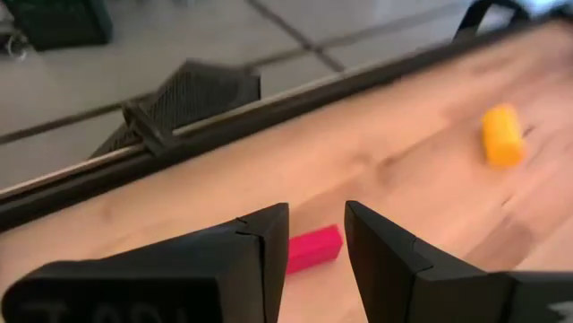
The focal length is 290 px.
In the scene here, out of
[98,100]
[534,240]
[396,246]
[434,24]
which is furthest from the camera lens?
[434,24]

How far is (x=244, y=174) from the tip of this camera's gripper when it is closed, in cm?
17.0

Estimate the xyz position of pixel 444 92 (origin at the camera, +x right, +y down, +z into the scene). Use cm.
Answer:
(19.8, -9.1, 36.8)

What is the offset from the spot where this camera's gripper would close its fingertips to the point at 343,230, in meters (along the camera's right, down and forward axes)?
(0.034, 0.034, 0.126)

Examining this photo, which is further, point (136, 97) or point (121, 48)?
point (121, 48)

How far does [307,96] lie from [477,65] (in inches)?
10.78

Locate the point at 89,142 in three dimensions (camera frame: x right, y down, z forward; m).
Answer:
(-1.046, -0.116, 1.500)

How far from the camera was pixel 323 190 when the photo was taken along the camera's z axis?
26.1 cm

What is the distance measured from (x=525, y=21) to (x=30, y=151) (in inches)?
76.99

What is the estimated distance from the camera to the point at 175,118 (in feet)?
2.387

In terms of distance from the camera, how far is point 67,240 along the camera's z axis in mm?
222

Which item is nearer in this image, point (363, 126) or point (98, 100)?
point (363, 126)

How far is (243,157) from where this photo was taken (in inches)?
11.20

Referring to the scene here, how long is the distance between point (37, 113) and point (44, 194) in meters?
1.886

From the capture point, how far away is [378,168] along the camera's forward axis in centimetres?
28.1

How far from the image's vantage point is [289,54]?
2046mm

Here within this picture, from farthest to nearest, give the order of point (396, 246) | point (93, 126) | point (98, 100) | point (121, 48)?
1. point (121, 48)
2. point (98, 100)
3. point (93, 126)
4. point (396, 246)

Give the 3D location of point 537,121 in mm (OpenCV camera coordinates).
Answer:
(291, -50, 336)

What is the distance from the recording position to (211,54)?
206.0 centimetres

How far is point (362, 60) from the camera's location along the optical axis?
6.617ft

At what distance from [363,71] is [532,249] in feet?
0.818

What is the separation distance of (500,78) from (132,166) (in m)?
0.467

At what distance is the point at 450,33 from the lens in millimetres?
2338

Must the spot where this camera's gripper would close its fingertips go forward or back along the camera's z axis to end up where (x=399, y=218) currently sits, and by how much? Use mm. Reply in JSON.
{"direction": "forward", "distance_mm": 136}

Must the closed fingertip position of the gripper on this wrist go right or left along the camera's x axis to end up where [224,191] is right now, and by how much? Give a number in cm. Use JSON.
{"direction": "left", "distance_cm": 6.8}

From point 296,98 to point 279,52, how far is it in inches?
74.37

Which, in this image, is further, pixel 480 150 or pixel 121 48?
pixel 121 48
